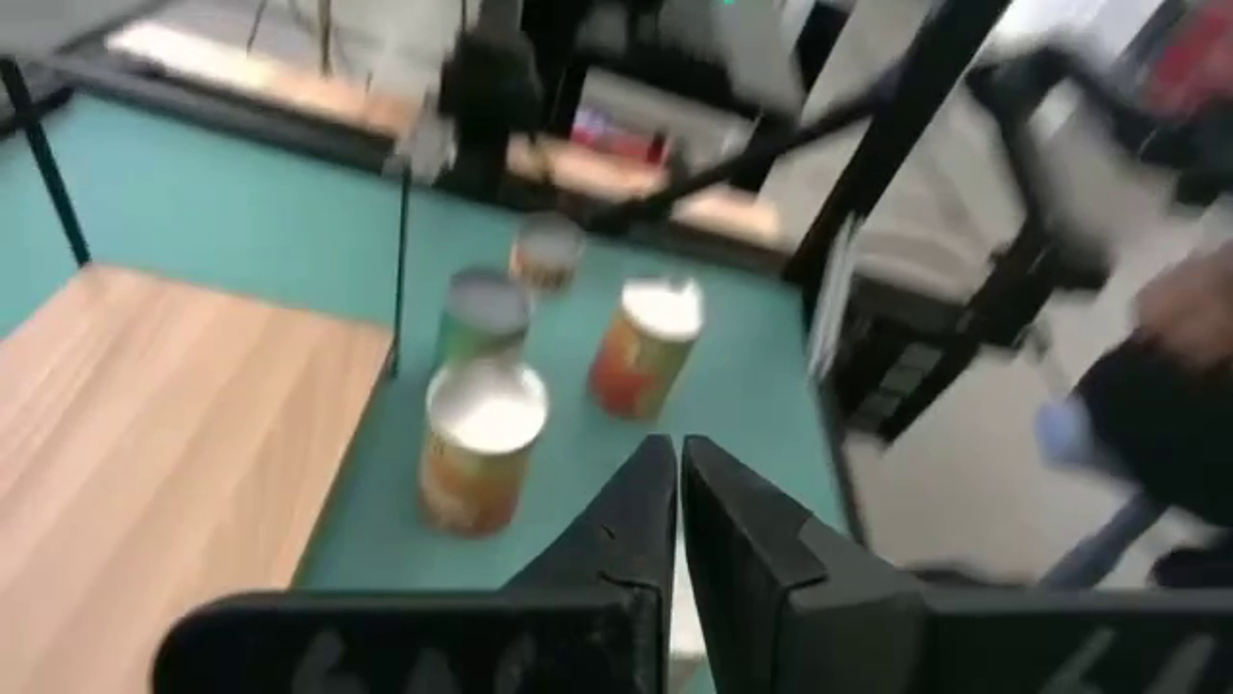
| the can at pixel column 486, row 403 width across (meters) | 0.059 |
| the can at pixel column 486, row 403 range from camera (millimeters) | 348 |
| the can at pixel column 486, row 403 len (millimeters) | 108 |
